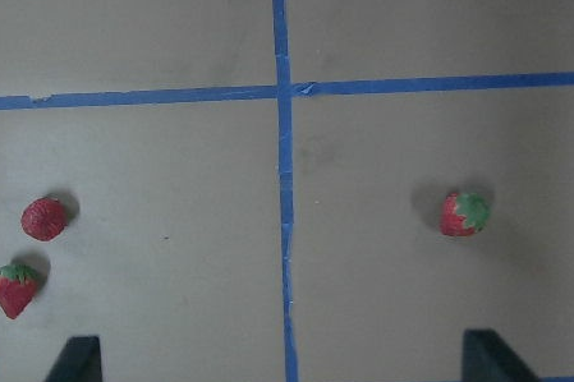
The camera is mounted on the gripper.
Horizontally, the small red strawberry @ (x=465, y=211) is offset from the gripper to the right.
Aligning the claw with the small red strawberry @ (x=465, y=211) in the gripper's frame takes 15.2 centimetres right and 2.5 centimetres down.
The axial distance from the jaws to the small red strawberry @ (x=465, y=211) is 26.5 centimetres.
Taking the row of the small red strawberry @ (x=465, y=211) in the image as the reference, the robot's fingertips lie below it.
